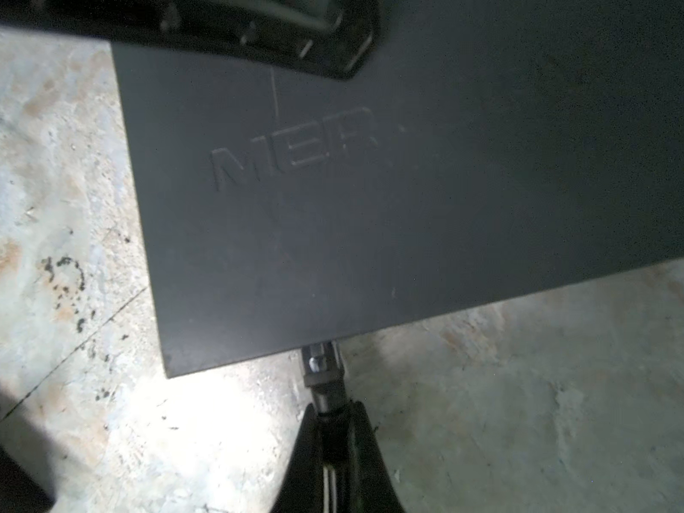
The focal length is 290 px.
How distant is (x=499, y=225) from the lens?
0.08 metres

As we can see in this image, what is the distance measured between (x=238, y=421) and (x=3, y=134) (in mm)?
146

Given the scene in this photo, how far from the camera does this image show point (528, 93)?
82 mm

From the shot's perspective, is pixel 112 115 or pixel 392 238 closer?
pixel 392 238

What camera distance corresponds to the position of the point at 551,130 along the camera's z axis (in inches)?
3.19

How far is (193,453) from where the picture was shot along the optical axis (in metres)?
0.10

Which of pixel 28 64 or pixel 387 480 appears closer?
pixel 387 480

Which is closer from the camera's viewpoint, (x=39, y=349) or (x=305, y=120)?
(x=305, y=120)

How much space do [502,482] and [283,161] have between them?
11.7 centimetres

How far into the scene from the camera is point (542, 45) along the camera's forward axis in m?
0.08

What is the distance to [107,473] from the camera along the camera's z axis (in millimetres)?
105

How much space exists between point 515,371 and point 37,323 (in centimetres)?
17.6

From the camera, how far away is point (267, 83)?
0.279 ft

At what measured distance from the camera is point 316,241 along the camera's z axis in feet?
0.27

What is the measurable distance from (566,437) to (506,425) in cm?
1.8

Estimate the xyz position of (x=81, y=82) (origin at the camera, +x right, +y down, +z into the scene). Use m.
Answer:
(-0.106, -0.066, 0.114)

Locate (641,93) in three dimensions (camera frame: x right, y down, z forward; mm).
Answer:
(82, -42, 81)
